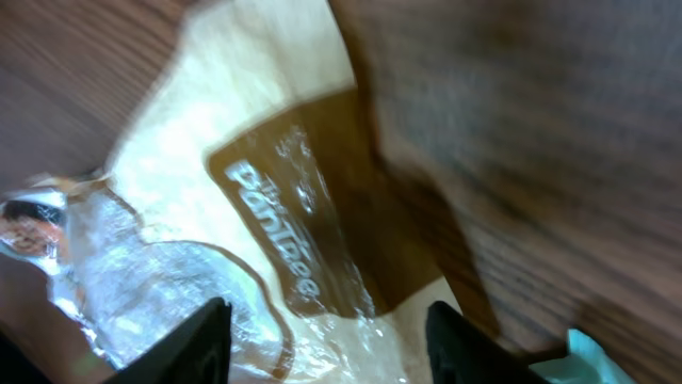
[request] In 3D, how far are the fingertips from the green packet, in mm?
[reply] 87 millimeters.
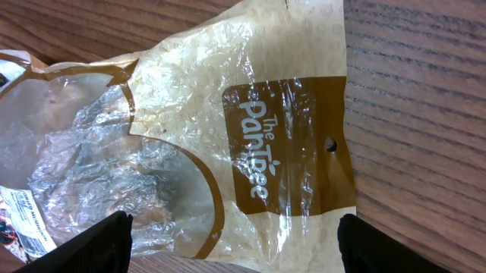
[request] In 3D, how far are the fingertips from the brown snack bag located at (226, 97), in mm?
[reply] 63 millimeters.
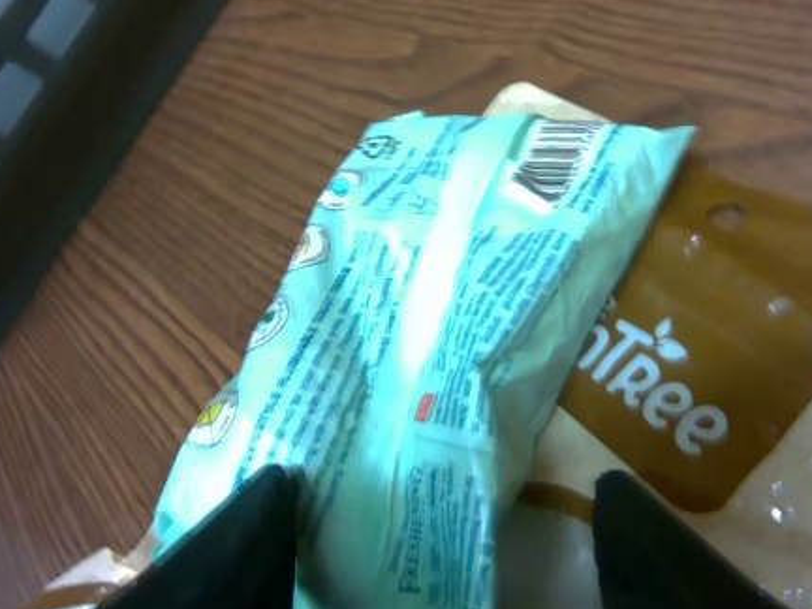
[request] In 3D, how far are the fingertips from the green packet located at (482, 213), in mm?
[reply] 53 millimeters.
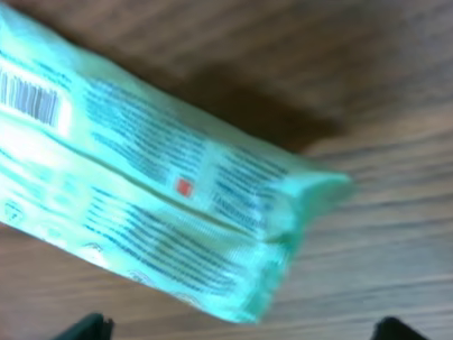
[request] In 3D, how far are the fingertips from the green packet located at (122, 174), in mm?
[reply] 67 millimeters.
